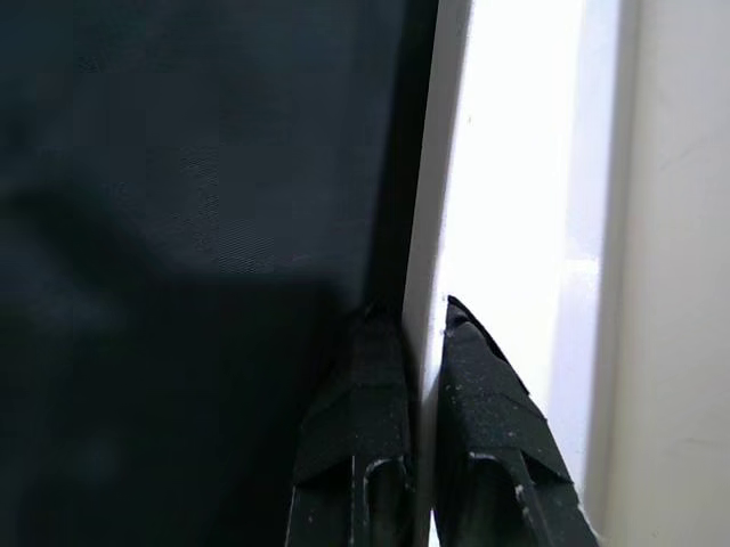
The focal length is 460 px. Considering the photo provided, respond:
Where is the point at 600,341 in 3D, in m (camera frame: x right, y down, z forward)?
(0.083, 0.025, 0.162)

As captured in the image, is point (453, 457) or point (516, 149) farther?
point (516, 149)

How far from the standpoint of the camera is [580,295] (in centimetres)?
16.0

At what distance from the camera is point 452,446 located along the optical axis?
0.065 metres

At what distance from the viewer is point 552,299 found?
15.6cm

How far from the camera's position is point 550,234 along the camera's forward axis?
0.158 meters

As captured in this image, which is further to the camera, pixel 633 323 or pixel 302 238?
pixel 633 323

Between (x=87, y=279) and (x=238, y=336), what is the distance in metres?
0.038

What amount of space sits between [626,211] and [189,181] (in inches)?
5.98

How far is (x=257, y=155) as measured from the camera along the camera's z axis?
11.8cm

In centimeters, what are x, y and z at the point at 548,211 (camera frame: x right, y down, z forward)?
(6.3, -2.1, 15.9)

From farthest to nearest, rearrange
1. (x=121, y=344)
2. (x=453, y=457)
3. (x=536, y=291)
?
(x=536, y=291), (x=121, y=344), (x=453, y=457)

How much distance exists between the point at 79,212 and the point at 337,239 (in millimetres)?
62

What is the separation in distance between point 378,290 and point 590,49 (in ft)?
0.426

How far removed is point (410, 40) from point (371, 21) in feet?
0.041

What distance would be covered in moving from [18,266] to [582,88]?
0.604ft

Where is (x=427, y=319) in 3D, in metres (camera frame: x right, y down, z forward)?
(0.010, 0.008, 0.074)

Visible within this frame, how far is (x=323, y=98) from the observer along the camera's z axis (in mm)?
125

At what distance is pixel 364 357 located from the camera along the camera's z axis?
0.243 feet

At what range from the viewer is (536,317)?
0.500 ft

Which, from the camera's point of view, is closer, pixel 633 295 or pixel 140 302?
pixel 140 302

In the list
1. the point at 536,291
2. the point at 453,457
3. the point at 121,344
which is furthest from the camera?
the point at 536,291

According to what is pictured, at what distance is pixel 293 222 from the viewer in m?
0.117
